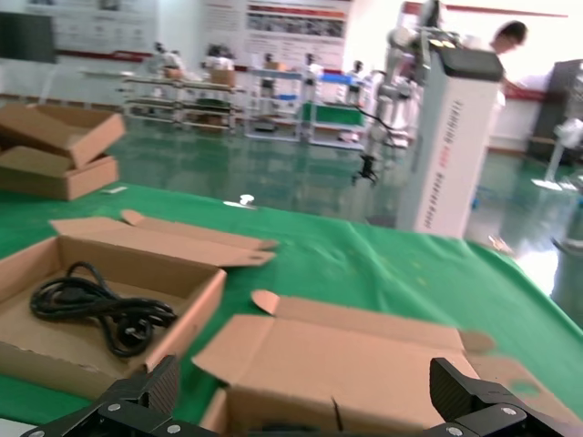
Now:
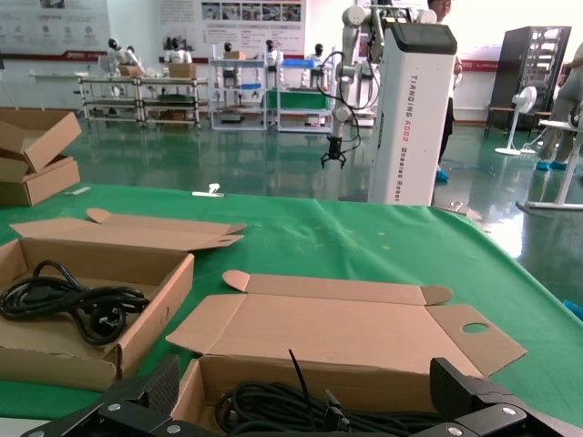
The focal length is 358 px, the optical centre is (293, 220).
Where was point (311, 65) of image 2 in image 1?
[348, 81]
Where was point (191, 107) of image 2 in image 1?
[227, 113]
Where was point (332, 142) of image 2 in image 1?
[366, 161]
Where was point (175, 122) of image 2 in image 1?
[210, 126]
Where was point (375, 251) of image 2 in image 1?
[410, 284]
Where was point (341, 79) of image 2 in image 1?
[379, 98]
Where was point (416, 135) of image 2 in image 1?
[453, 161]
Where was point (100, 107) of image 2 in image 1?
[140, 106]
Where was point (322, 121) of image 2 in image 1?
[355, 137]
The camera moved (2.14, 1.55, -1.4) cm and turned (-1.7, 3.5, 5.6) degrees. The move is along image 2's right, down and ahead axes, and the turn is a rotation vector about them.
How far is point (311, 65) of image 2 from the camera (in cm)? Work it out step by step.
Match in image 1: (348, 81)
Lens distortion: small
Corrected for the turn = (348, 81) rotated by (1.7, -3.5, -5.6) degrees = (312, 66)
Shift in x = 312 - 311 = 1 px, too small to triangulate
Depth by eye ~ 447.4 cm
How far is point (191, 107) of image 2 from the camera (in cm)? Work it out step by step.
Match in image 1: (227, 113)
Lens distortion: small
Corrected for the turn = (227, 113) rotated by (1.7, -3.5, -5.6) degrees = (192, 108)
Shift in x = 192 - 191 = 1 px, too small to triangulate
Depth by eye ~ 486.0 cm
